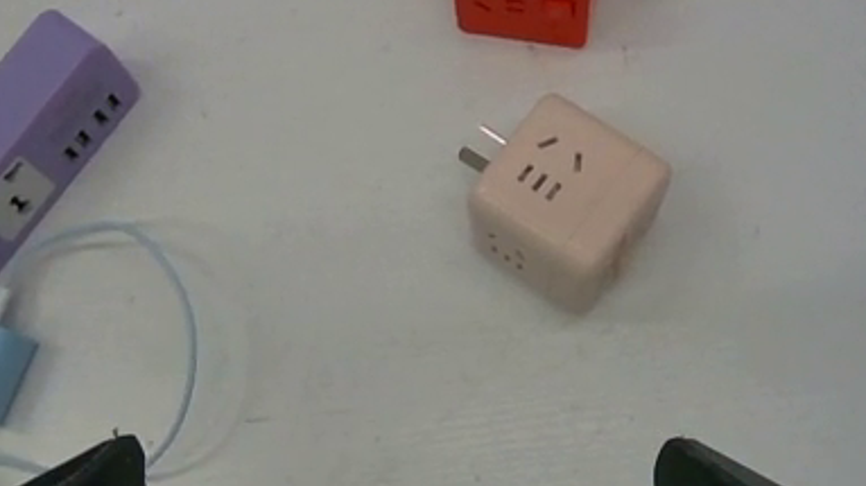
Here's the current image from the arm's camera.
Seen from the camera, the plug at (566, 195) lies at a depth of 32.3 cm.
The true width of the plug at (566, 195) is 6.1 cm.
